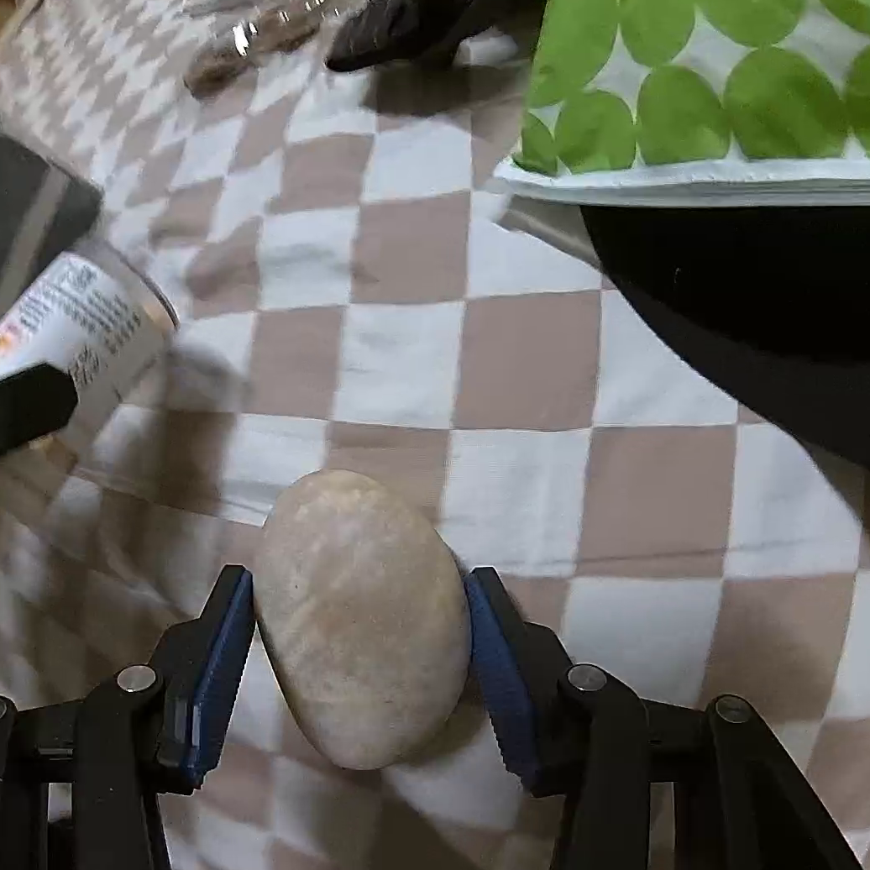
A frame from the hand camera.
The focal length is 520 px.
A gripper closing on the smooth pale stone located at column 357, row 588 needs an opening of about 5 centimetres.
